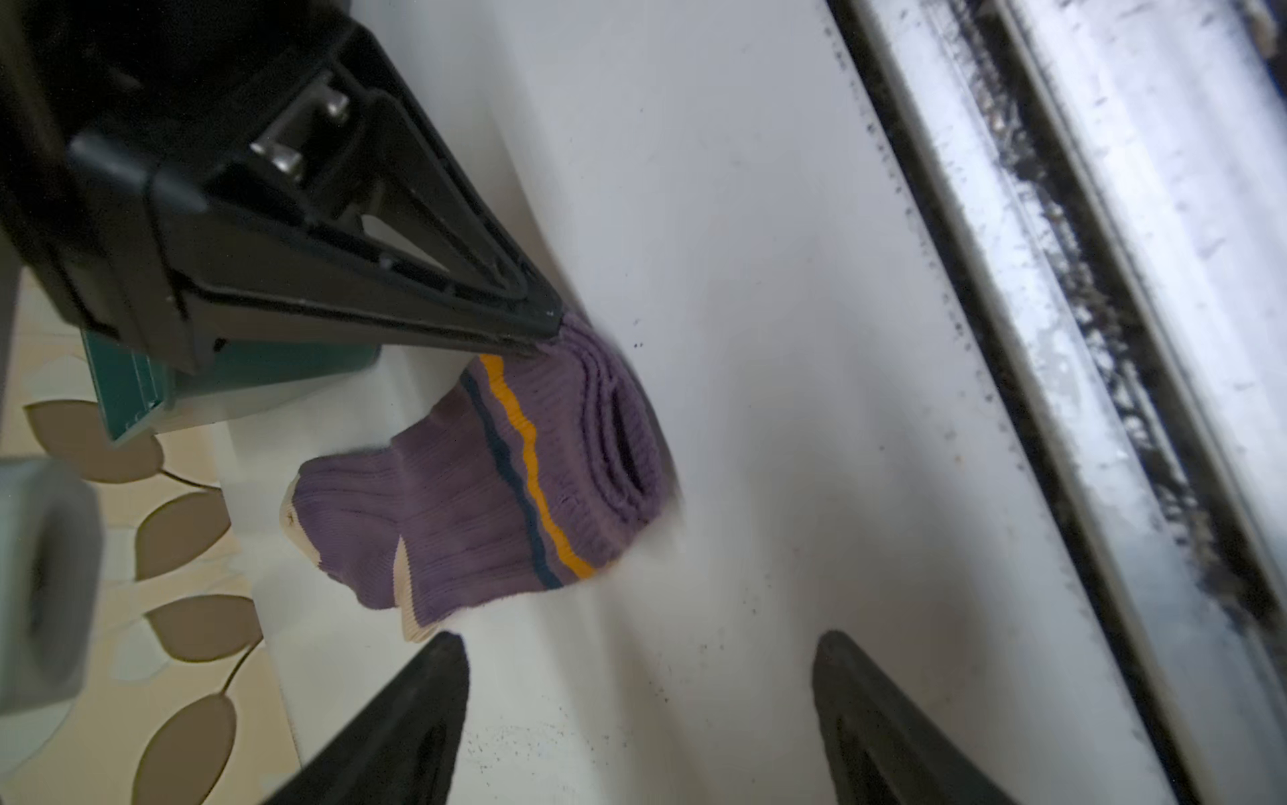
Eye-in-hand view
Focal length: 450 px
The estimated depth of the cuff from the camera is 13.8 cm.
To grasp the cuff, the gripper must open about 2.1 cm.
